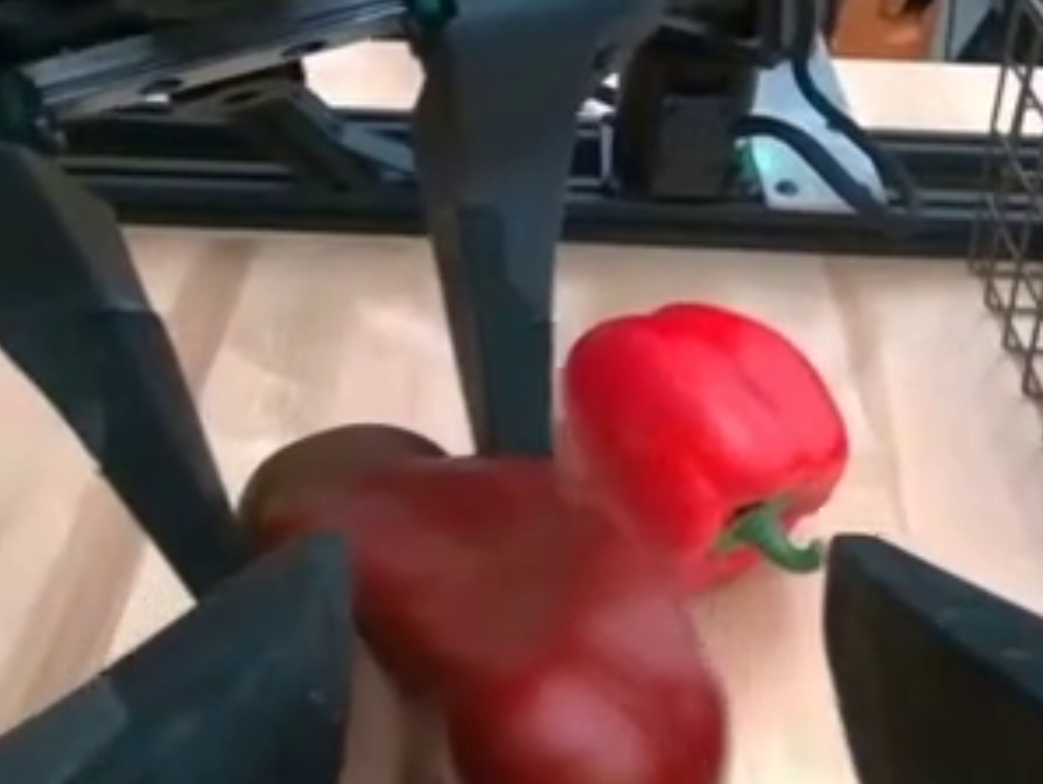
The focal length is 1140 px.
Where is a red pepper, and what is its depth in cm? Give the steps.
Position in the image: (705, 432)
Endpoints: (703, 306), (703, 582)
Apparent span = 582 - 306 = 276 px
Physical span ≈ 7.9 cm
Distance = focal length · physical span / apparent span = 1140 · 7.9 / 276 = 32.6 cm
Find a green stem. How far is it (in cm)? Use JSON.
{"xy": [757, 523], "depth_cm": 30.4}
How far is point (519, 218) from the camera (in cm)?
15.3
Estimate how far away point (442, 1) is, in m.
0.153
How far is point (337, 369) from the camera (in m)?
0.413
